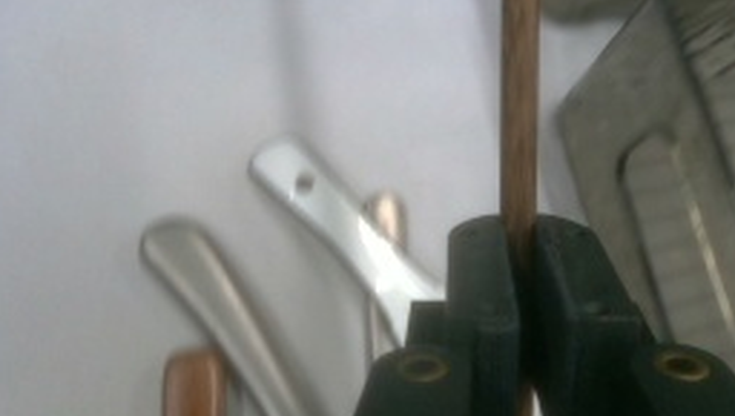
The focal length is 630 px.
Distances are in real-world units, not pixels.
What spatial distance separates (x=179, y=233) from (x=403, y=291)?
0.222 ft

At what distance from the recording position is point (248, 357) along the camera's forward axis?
0.593ft

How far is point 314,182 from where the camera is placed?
0.191m

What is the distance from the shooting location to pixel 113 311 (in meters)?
0.188

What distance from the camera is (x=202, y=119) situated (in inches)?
8.12

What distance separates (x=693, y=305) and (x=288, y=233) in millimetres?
119

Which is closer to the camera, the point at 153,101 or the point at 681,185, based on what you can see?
the point at 681,185

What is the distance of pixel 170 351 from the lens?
0.186 metres

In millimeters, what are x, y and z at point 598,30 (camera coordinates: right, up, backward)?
(88, 68, -229)

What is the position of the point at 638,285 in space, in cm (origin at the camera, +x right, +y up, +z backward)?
(8.1, -2.3, -17.7)

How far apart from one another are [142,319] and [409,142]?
97 mm

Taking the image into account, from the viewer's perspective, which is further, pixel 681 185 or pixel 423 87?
pixel 423 87

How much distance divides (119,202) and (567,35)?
0.162m

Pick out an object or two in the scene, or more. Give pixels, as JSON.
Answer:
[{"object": "brown wooden chopstick", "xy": [518, 53]}]

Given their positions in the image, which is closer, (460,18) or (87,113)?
(87,113)

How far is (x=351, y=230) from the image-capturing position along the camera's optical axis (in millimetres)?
186

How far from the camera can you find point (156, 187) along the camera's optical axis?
0.199 meters

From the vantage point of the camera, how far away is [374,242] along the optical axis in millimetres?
186
